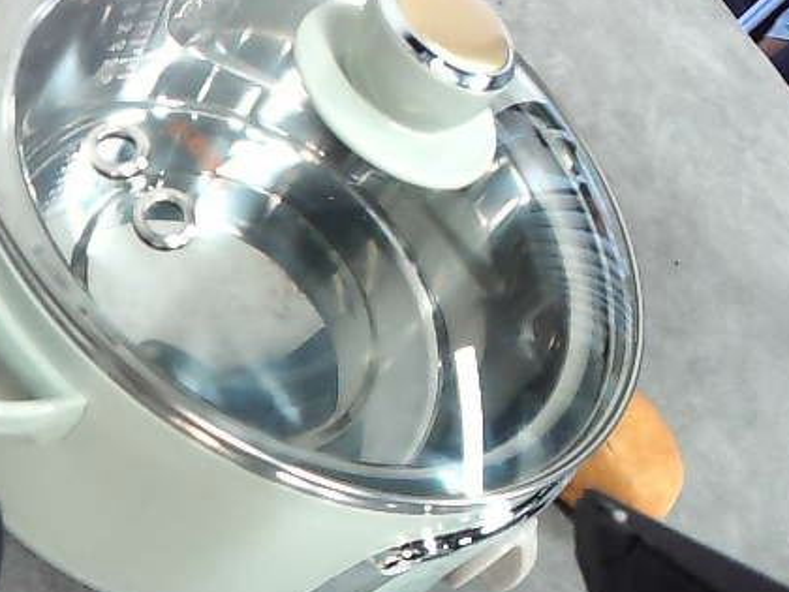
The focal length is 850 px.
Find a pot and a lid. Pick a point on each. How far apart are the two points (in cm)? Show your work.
Pot: pixel (265, 294), depth ≈ 39.5 cm
Lid: pixel (386, 341), depth ≈ 38.6 cm
Gap in the image plane ≈ 5.9 cm
Depth gap = 39.5 - 38.6 = 0.9 cm
Straight-line distance = √(gap in the image plane² + depth gap²) = √(5.9² + 0.9²) = 6.0 cm
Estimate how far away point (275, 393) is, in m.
0.371
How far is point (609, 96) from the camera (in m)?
0.687
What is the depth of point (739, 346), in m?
0.593
